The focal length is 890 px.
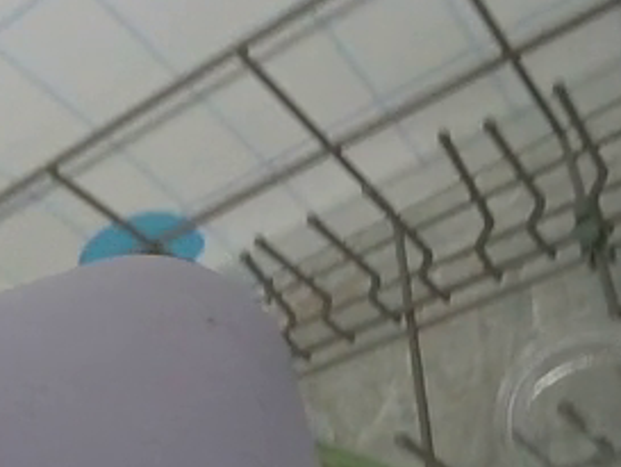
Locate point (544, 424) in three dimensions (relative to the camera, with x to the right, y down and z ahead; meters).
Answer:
(0.064, 0.052, 0.236)

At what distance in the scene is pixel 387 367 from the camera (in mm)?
444

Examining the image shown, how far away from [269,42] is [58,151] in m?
0.14

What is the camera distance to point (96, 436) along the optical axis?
68 millimetres

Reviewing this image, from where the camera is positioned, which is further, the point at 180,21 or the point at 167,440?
the point at 180,21

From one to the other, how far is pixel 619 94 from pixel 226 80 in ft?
0.67

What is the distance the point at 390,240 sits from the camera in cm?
49.0

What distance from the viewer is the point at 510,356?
405 millimetres

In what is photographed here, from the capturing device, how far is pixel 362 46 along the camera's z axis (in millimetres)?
472

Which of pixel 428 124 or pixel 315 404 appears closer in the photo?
pixel 315 404

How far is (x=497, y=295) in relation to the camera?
1.399ft

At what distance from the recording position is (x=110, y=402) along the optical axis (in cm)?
7.7

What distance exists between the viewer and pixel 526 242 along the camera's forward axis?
17.19 inches

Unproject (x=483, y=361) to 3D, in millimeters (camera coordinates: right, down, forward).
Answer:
(81, 60, 412)

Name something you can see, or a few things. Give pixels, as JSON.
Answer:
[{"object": "clear cup", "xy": [606, 431]}]

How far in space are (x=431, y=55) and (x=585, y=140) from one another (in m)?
0.09

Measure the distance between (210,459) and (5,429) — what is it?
0.02m

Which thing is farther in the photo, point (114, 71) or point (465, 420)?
point (114, 71)
